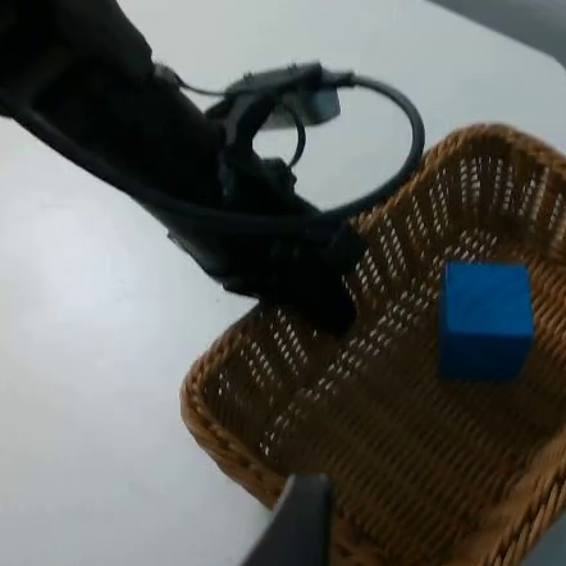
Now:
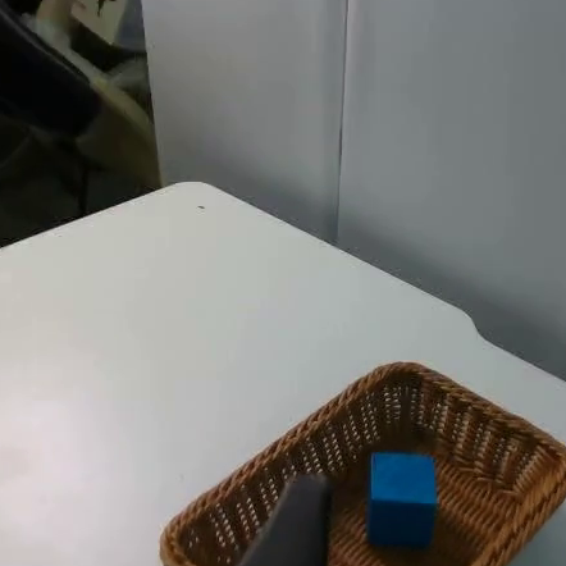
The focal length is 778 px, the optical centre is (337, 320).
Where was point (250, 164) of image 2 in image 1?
out of view
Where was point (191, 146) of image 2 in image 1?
out of view
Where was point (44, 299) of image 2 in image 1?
hidden
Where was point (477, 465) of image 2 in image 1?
out of view
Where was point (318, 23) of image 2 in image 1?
out of view
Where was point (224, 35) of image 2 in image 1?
out of view
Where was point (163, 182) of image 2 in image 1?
out of view
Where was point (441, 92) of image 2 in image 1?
out of view
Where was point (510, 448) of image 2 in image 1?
out of view
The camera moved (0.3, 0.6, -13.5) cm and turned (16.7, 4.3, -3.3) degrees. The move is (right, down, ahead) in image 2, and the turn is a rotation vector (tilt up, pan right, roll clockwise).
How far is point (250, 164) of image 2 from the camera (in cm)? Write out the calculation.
In image 1: out of view, so can't triangulate
Depth by eye ≈ 116.6 cm
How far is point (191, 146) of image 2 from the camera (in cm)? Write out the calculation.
In image 1: out of view, so can't triangulate
Depth by eye ≈ 124.6 cm
